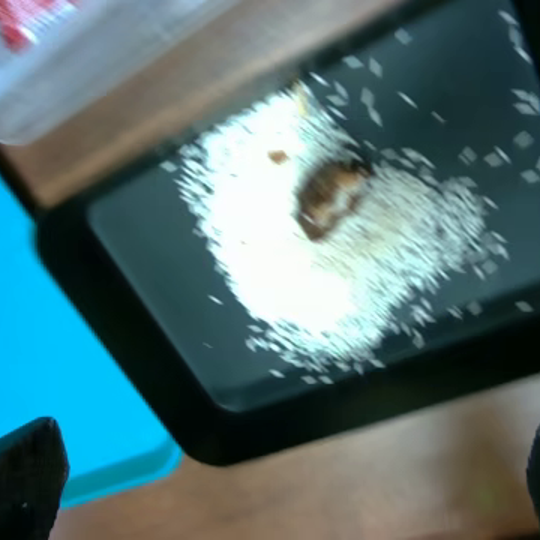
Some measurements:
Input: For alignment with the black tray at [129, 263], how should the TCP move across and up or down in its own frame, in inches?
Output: 4.0 in left and 1.9 in down
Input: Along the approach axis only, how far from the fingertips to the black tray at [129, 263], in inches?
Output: 7.7 in
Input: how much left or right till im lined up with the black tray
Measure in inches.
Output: 4.0 in left
